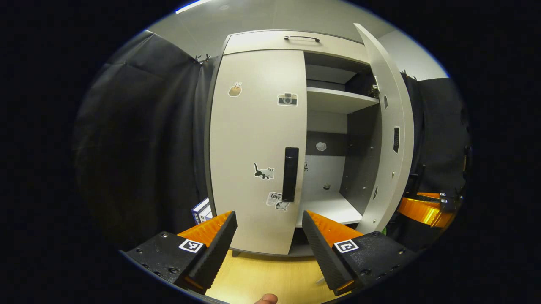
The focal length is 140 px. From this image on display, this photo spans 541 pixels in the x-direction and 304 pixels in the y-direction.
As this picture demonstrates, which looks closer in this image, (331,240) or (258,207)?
(331,240)

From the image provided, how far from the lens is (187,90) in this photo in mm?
687

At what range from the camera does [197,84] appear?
78.5 centimetres

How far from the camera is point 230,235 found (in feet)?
0.365

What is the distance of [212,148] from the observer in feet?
1.125

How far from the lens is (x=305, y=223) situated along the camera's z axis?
5.08 inches

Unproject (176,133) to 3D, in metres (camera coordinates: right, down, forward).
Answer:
(-0.557, -0.137, 0.651)

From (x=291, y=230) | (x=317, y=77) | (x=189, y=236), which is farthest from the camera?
(x=317, y=77)

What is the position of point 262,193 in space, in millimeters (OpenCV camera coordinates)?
(-20, 120, 345)

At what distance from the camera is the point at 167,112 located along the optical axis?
0.553m

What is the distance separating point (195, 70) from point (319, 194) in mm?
1231

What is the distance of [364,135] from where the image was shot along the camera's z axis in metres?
0.413

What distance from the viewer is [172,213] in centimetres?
56.2

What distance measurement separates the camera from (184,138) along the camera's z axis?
28.72 inches

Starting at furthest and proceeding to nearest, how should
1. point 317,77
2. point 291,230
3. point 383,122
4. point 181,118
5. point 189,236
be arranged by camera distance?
point 181,118, point 317,77, point 291,230, point 383,122, point 189,236

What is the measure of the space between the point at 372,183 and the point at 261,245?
0.453m

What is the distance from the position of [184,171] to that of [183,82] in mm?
666

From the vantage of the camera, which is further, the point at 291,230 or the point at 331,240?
the point at 291,230

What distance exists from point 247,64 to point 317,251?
45.3 cm

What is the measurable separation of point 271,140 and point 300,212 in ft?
1.053

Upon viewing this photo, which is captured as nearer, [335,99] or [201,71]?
[335,99]

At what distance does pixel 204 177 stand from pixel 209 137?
62.9 cm

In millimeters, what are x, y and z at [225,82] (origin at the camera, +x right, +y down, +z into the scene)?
(-126, -227, 316)
